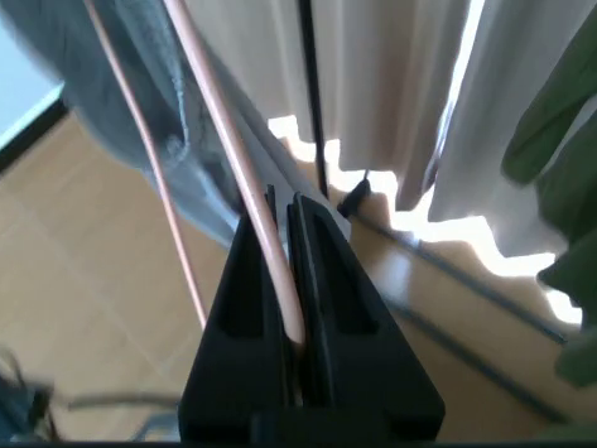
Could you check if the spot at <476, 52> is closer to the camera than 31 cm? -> no
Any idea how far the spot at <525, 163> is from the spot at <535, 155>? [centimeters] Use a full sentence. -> Measured in 3D, the distance from the spot at <525, 163> to the spot at <535, 155> is 2.5 cm.
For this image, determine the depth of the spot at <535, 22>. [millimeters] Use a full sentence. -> The spot at <535, 22> sits 574 mm from the camera.
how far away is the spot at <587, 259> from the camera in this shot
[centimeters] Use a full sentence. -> The camera sees the spot at <587, 259> at a depth of 52.0 cm.
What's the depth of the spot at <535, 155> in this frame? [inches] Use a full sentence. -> From the lens, the spot at <535, 155> is about 27.5 in away.
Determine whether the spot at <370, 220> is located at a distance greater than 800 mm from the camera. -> yes
